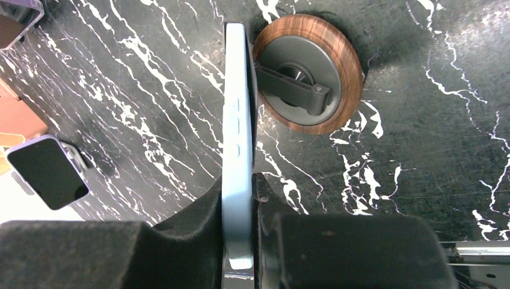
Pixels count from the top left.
### How long is the phone seen at (48, 171) in centimeters? Just the number.
14.4

